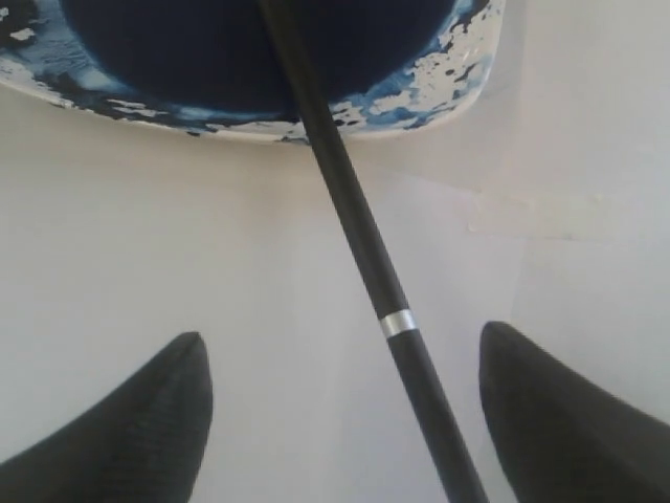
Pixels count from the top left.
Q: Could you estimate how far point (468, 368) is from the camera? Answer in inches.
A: 7.0
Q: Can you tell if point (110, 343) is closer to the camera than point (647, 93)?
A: Yes
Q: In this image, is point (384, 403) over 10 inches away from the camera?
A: No
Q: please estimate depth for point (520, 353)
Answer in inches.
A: 3.8
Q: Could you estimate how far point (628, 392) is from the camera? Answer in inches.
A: 6.8
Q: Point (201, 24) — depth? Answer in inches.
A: 9.4
